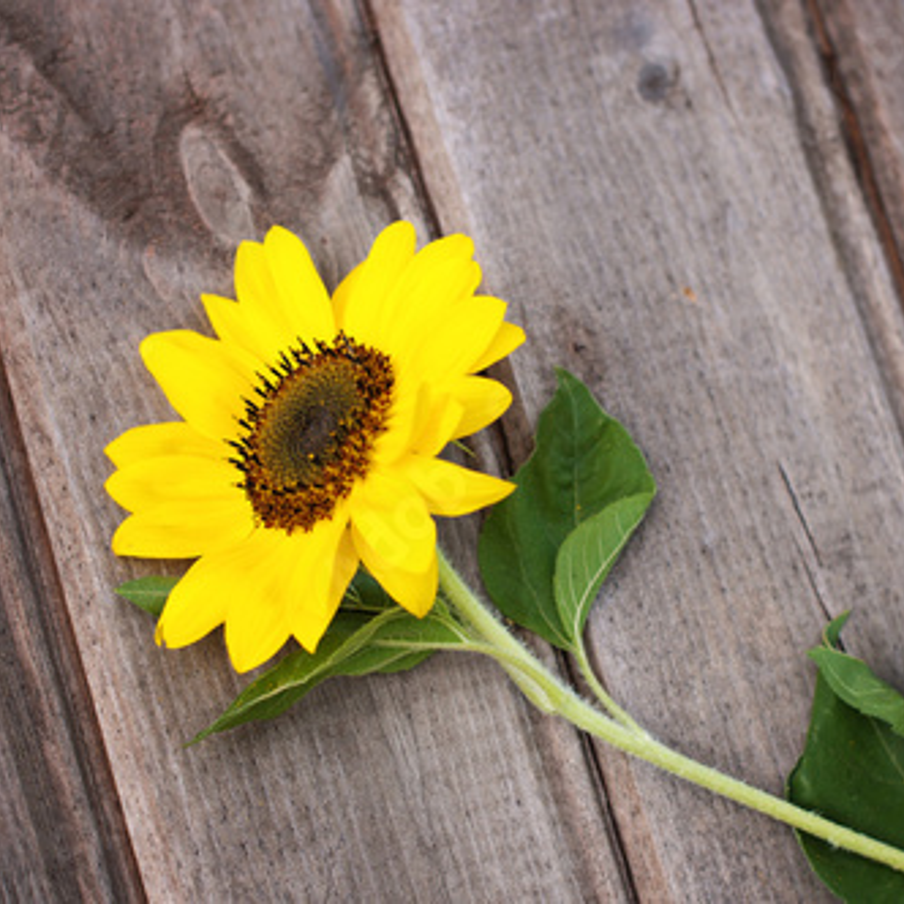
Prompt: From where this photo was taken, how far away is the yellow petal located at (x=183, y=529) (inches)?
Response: 15.1 in

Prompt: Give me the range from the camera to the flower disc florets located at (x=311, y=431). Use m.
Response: 0.378 m

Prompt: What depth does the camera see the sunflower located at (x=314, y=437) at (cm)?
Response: 37.8 cm

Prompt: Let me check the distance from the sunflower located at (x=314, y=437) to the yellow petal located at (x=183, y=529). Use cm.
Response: 3.9 cm

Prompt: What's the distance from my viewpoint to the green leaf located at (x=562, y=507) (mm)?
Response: 416 mm

